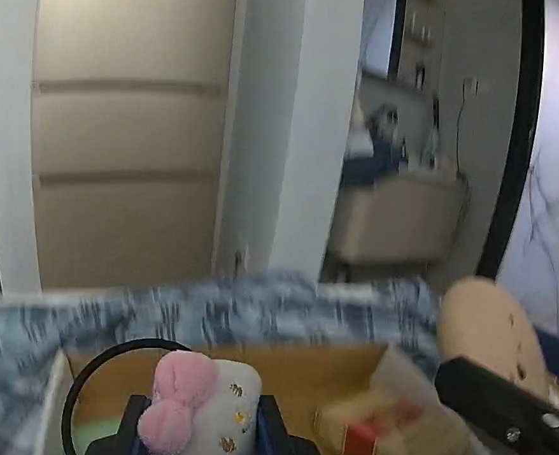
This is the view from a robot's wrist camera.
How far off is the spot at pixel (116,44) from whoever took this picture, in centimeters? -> It's about 85.9 centimeters away.
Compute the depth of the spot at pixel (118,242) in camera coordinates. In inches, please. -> That's 40.4 inches.
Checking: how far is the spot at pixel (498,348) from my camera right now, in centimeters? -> 13.5 centimeters or so.
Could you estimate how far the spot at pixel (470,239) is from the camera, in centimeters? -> The depth is 197.0 centimeters.
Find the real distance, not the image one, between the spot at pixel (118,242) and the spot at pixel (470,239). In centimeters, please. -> It comes to 176.8 centimeters.
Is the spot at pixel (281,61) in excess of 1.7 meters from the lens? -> no
